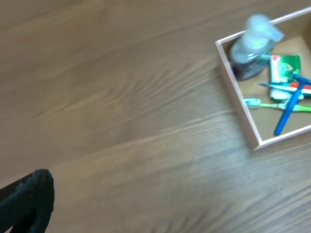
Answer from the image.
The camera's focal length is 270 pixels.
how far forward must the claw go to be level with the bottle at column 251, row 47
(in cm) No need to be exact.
The fingertips would draw level with the bottle at column 251, row 47 after a forward move of 34 cm.
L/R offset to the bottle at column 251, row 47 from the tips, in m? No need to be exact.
Taken left-right from the claw, the bottle at column 251, row 47 is located 0.10 m right.
